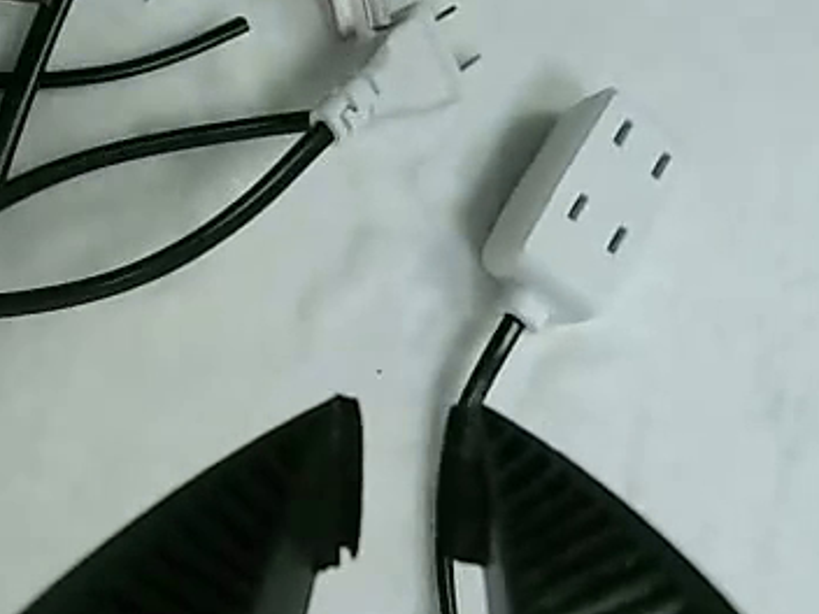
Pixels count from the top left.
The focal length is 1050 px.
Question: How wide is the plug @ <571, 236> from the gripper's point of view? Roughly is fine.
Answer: 3 cm.

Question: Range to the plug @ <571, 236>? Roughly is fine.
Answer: 23 cm.

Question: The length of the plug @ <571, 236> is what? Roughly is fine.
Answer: 6 cm.

